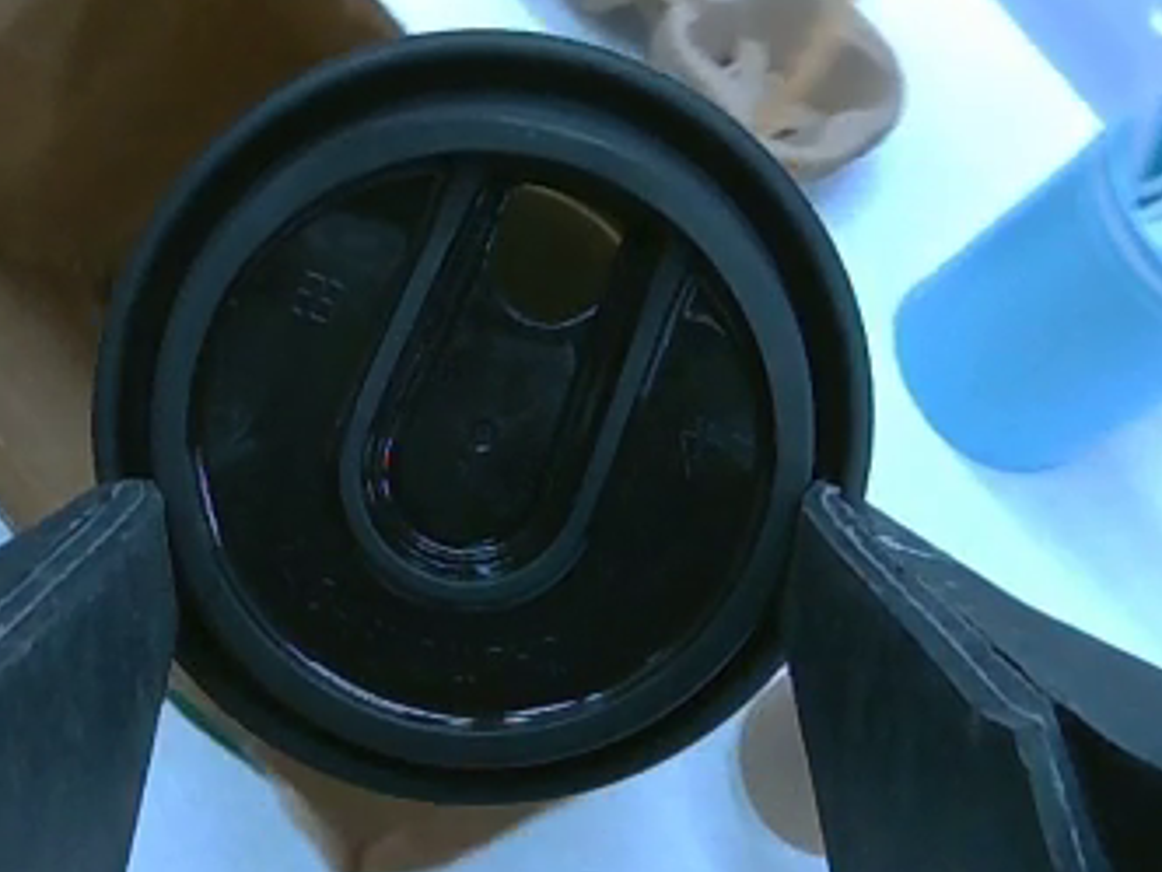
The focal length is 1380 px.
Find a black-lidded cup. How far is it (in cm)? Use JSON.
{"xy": [484, 411], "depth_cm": 14.1}
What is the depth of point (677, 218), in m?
0.13
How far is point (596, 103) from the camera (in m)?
0.14
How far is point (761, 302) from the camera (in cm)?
13.1
